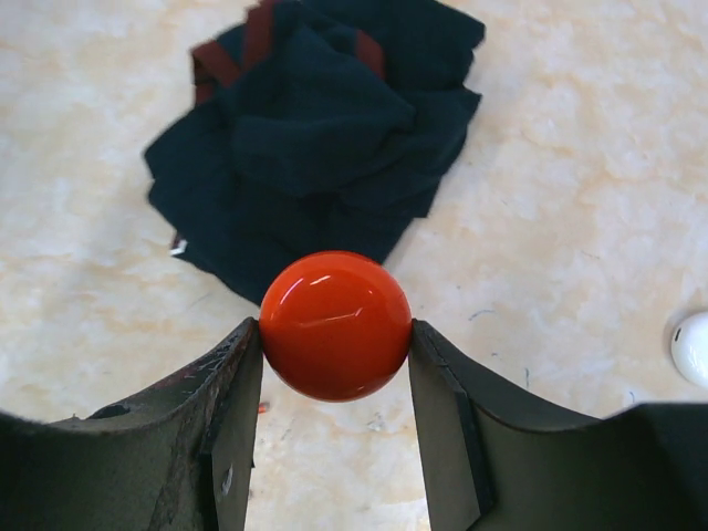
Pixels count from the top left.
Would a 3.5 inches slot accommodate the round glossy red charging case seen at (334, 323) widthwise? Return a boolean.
true
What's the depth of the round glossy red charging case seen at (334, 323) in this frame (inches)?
Its depth is about 5.2 inches.
